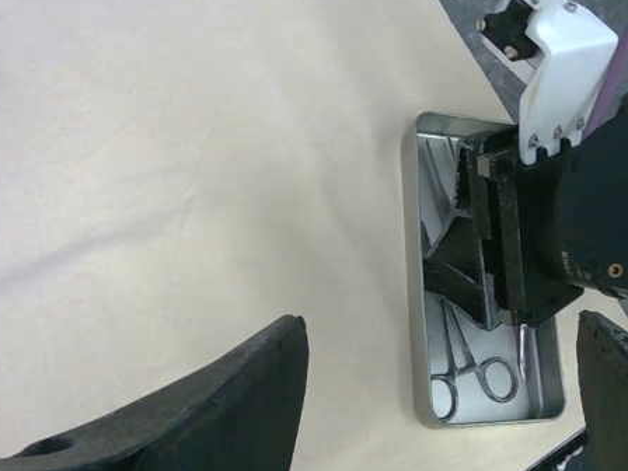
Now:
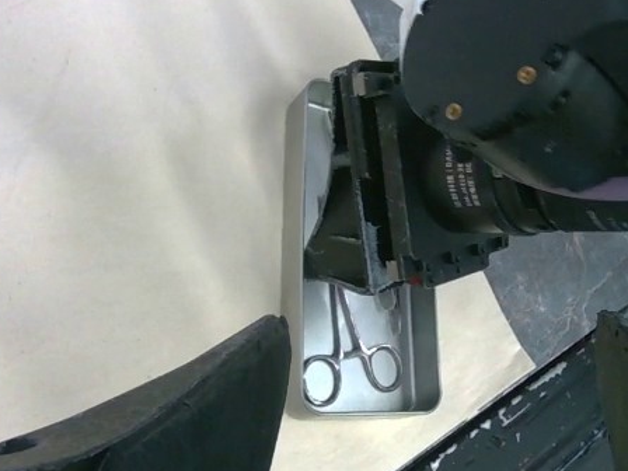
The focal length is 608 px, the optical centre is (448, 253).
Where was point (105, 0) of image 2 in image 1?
[240, 69]
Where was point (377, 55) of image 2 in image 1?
[483, 73]
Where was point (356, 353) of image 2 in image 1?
[471, 369]
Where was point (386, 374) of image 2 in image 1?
[501, 386]
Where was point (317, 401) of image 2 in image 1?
[440, 412]
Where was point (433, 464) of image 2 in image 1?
[560, 466]
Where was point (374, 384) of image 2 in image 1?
[491, 396]
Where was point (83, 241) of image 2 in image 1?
[236, 279]
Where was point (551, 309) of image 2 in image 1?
out of view
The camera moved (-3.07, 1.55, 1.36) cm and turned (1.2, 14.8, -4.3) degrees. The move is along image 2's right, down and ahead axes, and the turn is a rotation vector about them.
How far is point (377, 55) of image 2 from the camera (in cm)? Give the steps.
Match in image 1: (483, 73)
Lens distortion: small
With the camera's turn undone = (483, 73) rotated by (-1.2, -14.8, 4.3) degrees = (338, 81)
Disparity in x = 338 − 377 = -39 px
Pixels from centre = 338 − 448 = -110 px
Depth = (focal length × move right − pixels from centre × move ahead) / disparity = (608 × (-3.07) − (-110) × 1.36) / (-39) = (-1866.56 − (-149.6)) / (-39) = -1716.96 / (-39) = 44.0 cm
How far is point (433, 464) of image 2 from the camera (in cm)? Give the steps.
Match in image 1: (560, 466)
Lens distortion: small
With the camera's turn undone = (560, 466) rotated by (-1.2, -14.8, 4.3) degrees = (385, 480)
Disparity in x = 385 − 433 = -48 px
Pixels from centre = 385 − 448 = -63 px
Depth = (focal length × move right − pixels from centre × move ahead) / disparity = (608 × (-3.07) − (-63) × 1.36) / (-48) = (-1866.56 − (-85.68)) / (-48) = -1780.88 / (-48) = 37.1 cm
